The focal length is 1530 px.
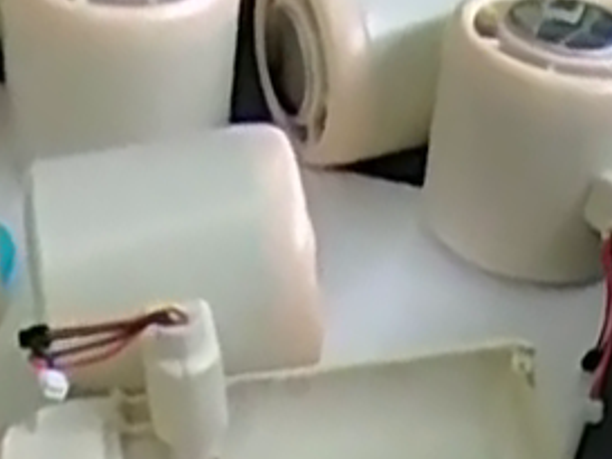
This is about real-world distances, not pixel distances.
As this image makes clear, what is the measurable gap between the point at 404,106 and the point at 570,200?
0.054 metres

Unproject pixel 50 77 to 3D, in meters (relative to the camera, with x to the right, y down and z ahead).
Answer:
(-0.060, -0.036, 0.370)

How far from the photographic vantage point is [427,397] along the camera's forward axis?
31.9 centimetres

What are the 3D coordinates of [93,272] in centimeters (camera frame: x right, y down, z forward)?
(-4.0, 0.8, 30.1)

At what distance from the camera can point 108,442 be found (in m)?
0.301

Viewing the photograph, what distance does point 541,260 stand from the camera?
0.358 meters

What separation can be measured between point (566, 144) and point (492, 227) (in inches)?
1.09

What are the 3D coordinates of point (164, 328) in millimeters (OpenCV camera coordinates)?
(-25, 18, 285)

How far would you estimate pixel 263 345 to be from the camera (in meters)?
0.312

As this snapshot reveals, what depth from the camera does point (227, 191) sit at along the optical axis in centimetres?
30.4

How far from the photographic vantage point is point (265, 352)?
0.313 metres

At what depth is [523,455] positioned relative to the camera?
1.033 ft

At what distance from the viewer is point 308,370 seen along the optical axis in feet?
1.034

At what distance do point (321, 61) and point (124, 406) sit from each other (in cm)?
11.0

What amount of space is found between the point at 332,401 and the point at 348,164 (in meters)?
0.093

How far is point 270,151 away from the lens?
32.0cm

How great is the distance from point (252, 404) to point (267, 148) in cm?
5.2
